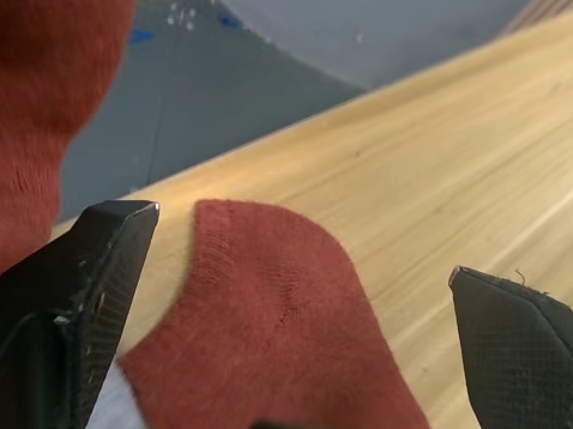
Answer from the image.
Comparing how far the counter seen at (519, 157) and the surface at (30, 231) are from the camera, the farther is the counter seen at (519, 157).
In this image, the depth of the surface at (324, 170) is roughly 9 inches.
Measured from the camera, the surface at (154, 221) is 4 inches away.
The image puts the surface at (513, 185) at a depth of 10 inches.
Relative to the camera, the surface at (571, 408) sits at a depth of 3 inches.
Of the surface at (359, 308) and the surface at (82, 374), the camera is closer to the surface at (82, 374).
